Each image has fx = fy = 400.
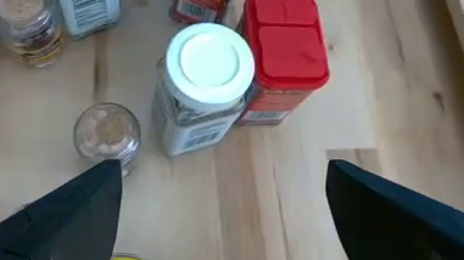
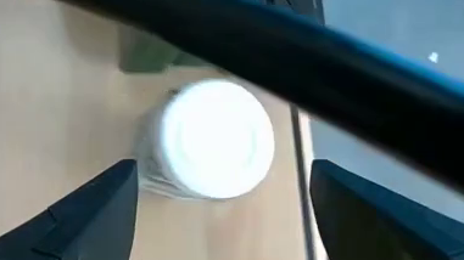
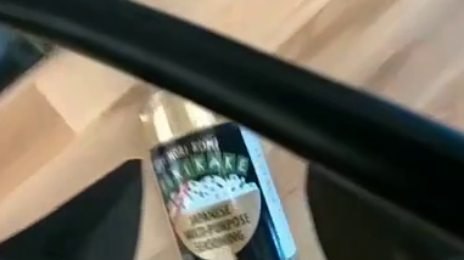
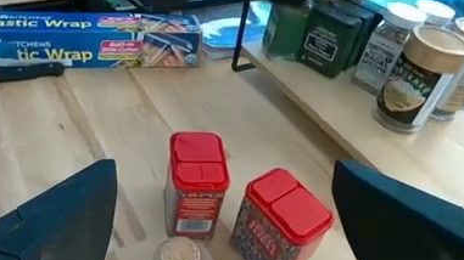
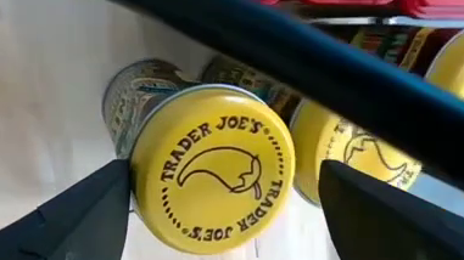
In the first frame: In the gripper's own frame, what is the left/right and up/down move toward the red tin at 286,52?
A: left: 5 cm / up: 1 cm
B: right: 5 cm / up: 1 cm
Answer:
B: right: 5 cm / up: 1 cm
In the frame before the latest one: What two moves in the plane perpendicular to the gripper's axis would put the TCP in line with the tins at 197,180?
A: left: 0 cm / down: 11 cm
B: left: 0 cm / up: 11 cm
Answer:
A: left: 0 cm / down: 11 cm
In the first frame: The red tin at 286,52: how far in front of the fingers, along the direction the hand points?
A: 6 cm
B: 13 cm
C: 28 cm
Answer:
B: 13 cm
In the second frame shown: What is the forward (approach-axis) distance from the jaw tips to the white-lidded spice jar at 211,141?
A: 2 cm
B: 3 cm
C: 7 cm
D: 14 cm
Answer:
B: 3 cm
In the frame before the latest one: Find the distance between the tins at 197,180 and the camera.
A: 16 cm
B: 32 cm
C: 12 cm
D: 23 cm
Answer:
B: 32 cm
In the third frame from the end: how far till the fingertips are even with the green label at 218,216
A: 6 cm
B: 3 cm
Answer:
A: 6 cm
